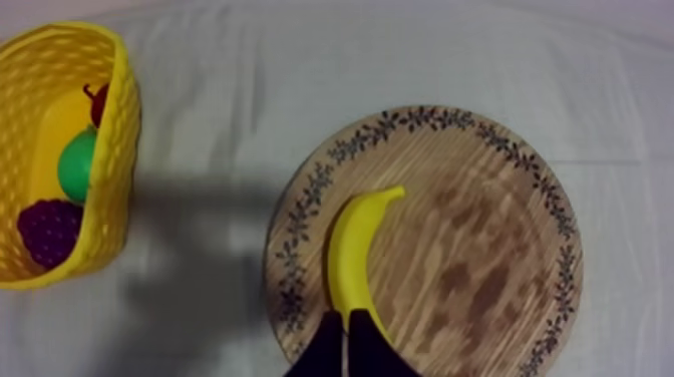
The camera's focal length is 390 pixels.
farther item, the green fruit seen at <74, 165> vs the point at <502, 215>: point at <502, 215>
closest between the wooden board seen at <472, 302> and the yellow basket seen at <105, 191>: yellow basket
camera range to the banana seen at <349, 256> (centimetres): 35
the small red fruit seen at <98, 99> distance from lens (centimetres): 34
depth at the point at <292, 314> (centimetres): 36
